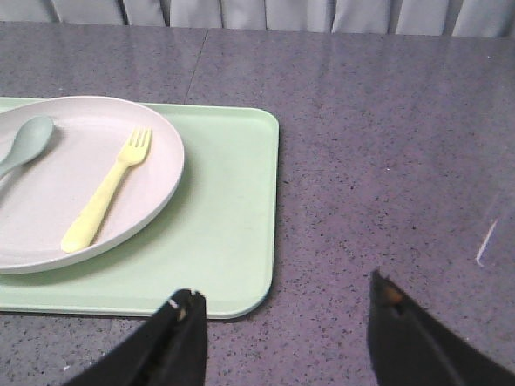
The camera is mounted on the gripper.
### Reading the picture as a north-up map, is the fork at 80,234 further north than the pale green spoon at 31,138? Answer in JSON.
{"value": "no"}

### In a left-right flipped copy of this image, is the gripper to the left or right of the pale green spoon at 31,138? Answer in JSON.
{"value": "left"}

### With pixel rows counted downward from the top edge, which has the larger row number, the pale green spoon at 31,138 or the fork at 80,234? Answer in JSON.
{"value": "the fork"}

